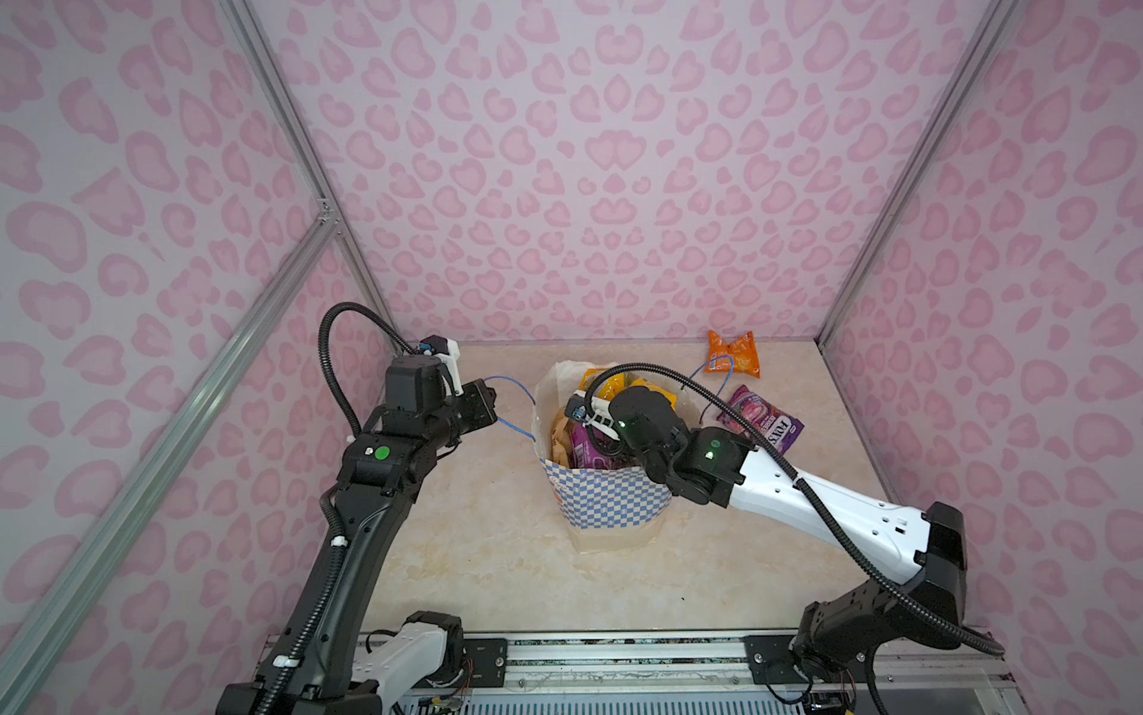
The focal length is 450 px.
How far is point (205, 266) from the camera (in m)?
0.66
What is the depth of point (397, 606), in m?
0.81
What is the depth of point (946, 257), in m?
0.85
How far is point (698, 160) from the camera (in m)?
0.91
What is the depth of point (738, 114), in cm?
84.5
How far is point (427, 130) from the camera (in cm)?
85.0
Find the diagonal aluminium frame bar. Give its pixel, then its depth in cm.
(180, 434), 57.7 cm
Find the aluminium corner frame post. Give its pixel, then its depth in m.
(245, 16), 0.686 m
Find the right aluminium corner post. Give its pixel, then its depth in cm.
(999, 14), 70.2 cm
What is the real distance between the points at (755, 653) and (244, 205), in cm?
112.8
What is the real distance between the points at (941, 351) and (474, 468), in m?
0.99
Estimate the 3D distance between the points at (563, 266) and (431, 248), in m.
0.31
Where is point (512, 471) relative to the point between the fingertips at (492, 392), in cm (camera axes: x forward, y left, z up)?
25.0, 0.9, -18.0
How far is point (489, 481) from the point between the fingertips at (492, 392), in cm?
31.2
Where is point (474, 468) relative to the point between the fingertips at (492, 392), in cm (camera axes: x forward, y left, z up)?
25.5, 9.3, -17.3
